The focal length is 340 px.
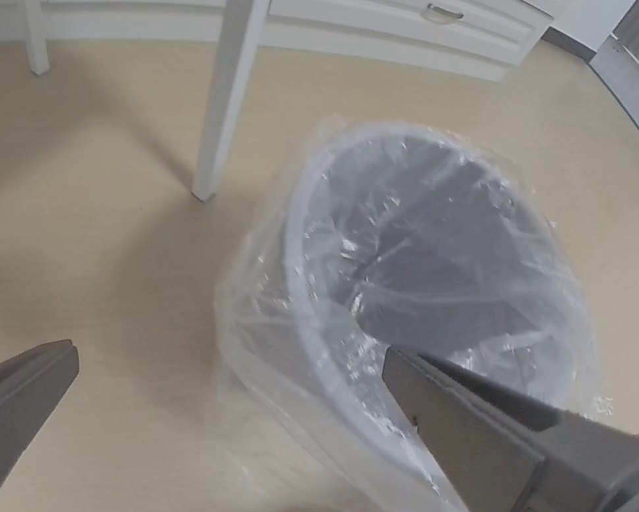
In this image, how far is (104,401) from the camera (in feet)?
0.963

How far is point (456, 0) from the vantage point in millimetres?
622

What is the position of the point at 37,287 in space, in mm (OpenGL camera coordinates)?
(-301, -50, -298)

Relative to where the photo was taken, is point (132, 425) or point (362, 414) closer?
point (362, 414)

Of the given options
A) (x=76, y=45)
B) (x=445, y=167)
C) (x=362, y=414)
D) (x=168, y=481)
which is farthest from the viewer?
(x=76, y=45)

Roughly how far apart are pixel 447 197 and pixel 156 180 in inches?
13.62

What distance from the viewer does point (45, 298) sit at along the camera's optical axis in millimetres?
298

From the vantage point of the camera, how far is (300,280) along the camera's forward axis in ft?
0.553

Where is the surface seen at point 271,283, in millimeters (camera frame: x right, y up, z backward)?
(-23, -14, -170)

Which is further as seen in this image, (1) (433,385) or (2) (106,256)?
(2) (106,256)

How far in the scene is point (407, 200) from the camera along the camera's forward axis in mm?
275

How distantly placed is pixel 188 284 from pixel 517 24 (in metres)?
0.987

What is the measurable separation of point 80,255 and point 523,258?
1.427ft

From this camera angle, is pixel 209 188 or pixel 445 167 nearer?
pixel 445 167

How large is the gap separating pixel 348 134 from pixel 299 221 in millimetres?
78

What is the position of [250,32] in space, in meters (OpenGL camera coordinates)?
(-0.045, 0.168, -0.220)

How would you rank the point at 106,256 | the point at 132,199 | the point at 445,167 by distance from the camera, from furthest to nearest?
the point at 132,199, the point at 106,256, the point at 445,167

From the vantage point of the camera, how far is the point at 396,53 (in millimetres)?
742

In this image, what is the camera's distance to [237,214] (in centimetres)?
43.9

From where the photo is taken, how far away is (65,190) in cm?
34.7

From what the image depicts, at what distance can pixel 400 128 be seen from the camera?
244mm

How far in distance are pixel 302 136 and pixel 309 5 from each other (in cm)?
27.0

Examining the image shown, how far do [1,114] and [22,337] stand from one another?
1.132 ft
